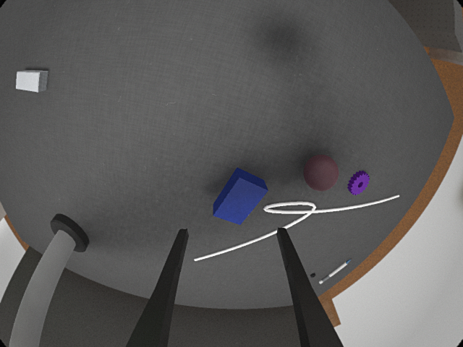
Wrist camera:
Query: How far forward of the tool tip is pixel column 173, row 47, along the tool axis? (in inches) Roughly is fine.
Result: 2 inches
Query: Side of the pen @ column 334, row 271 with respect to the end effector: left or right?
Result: right
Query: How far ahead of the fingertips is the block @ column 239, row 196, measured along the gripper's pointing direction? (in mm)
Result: 43 millimetres
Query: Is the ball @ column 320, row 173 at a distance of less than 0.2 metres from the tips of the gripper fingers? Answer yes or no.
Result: yes
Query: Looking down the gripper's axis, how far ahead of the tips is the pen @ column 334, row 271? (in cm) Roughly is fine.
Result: 9 centimetres
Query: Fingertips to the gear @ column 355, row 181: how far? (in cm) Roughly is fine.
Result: 18 centimetres
